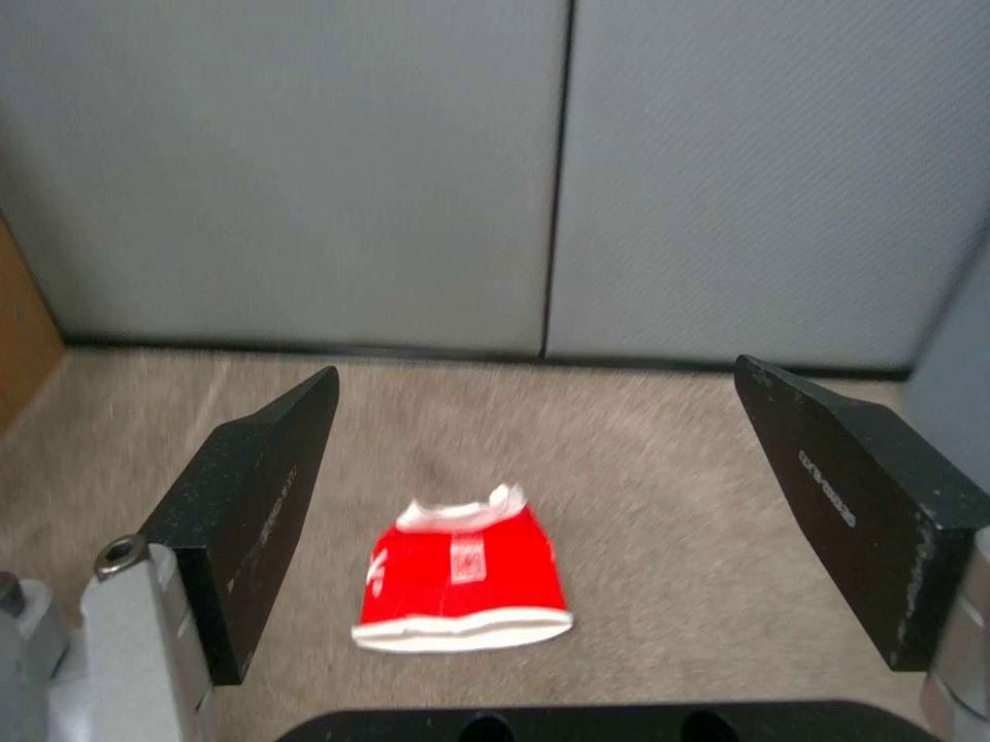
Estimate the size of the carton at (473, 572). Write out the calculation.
Physical size ~ 15.7 cm
Edge pixels: (363, 595), (555, 556)
Size in the image = sqrt((555 - 363)**2 + (595 - 556)**2) = 196 px
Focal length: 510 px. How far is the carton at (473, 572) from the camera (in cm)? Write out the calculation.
Depth = focal length * physical size / size in the image = 510 * 15.7 / 196 = 40.9 cm
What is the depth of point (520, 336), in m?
0.598
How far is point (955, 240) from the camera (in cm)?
51.9
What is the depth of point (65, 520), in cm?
43.6
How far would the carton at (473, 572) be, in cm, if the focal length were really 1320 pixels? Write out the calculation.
Depth = focal length * physical size / size in the image = 1320 * 15.7 / 196 = 105.7 cm
